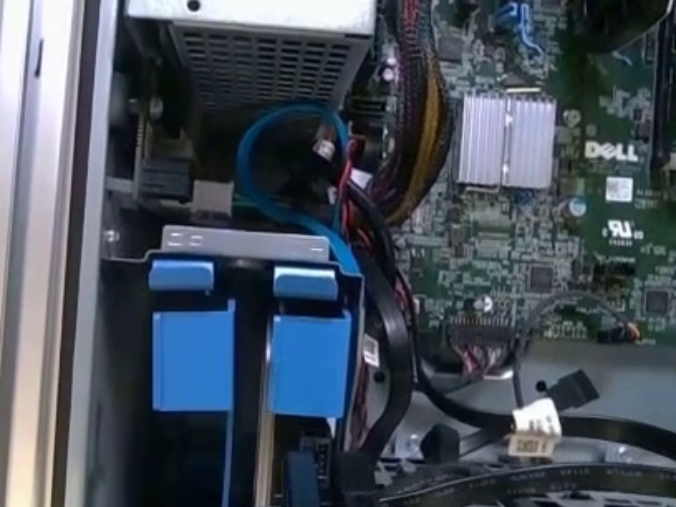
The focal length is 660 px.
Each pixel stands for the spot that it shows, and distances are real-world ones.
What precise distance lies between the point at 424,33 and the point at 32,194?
7.94 inches

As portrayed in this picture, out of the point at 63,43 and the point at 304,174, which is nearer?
the point at 304,174

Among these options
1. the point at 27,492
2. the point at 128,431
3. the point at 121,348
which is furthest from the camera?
the point at 27,492

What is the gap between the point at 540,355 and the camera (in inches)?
12.99

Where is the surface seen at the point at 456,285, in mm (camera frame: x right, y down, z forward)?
(55, 16, 317)

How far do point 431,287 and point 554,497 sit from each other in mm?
104

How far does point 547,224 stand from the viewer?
12.75 inches

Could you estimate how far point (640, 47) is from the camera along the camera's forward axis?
33.1 centimetres

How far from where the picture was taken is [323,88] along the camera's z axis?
0.214m

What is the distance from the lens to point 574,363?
335 millimetres

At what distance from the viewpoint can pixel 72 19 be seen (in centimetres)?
31.9

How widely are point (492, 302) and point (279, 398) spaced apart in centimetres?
17.4

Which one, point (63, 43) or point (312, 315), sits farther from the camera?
point (63, 43)

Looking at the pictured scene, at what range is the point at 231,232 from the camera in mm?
171

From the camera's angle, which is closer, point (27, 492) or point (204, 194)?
point (204, 194)

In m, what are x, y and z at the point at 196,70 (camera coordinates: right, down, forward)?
(-0.043, -0.055, 0.196)

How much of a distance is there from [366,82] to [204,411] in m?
0.192

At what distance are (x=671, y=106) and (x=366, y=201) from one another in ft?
0.577

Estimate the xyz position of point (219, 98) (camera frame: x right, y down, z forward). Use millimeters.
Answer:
(-41, -53, 225)

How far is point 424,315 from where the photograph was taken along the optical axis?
315 millimetres

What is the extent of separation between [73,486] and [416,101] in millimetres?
169

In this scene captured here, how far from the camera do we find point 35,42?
31.6 cm

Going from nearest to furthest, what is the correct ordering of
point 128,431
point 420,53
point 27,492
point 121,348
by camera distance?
point 121,348
point 128,431
point 420,53
point 27,492
